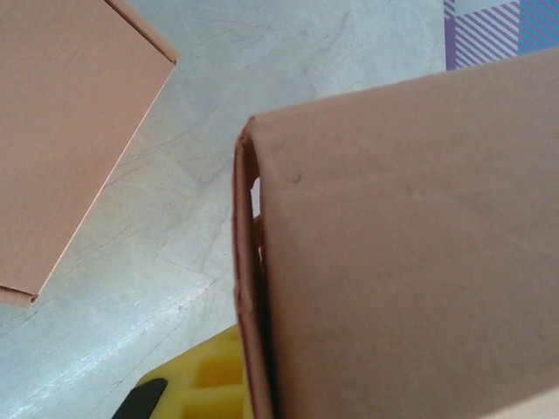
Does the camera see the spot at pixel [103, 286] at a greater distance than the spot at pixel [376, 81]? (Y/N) N
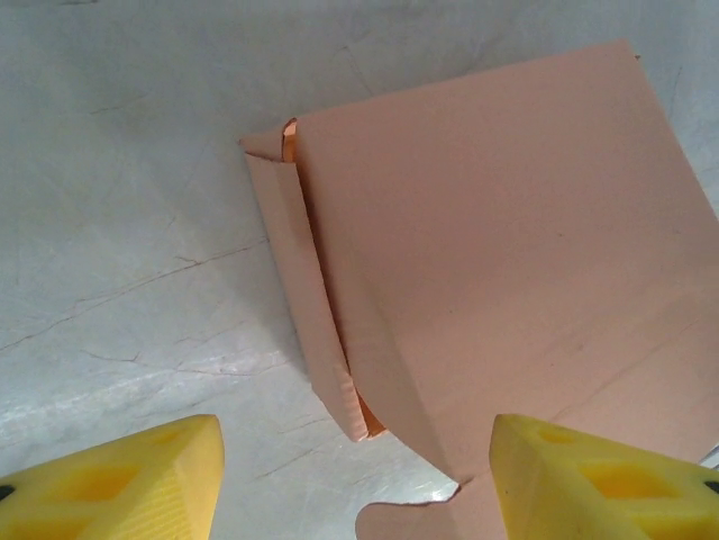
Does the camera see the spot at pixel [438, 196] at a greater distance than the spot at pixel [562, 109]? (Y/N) N
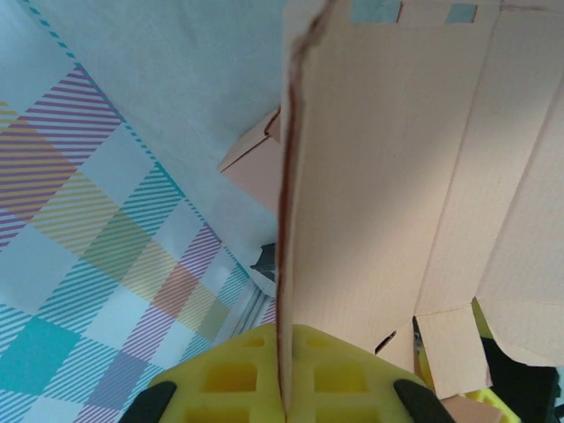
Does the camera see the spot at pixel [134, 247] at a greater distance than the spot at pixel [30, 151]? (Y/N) Y
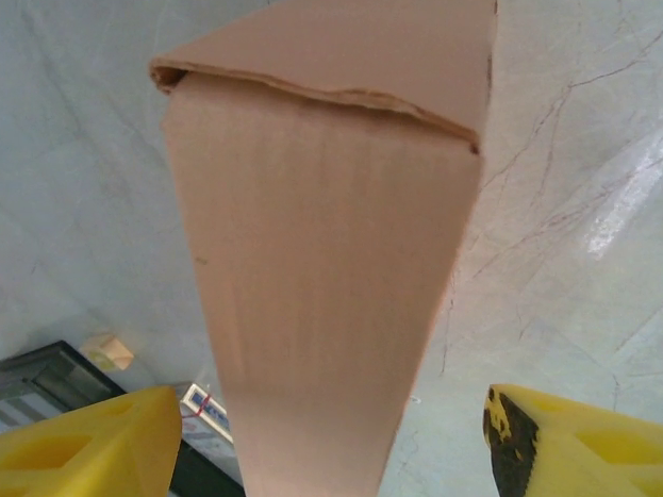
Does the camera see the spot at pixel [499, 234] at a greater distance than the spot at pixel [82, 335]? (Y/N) N
